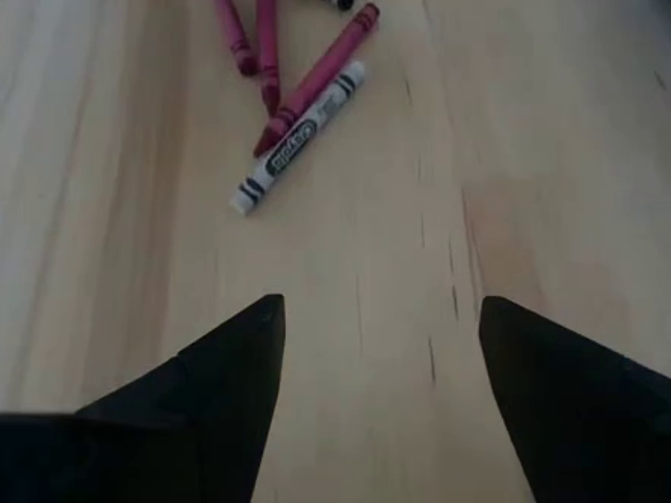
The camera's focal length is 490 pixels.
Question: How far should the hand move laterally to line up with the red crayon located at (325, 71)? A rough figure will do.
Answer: left 18 mm

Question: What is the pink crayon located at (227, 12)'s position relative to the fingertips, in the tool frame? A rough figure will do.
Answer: left 66 mm, up 76 mm and forward 158 mm

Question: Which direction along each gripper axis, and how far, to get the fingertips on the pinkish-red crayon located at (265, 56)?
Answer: left 45 mm, up 56 mm and forward 131 mm

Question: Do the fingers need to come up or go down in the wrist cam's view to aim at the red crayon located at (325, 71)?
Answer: up

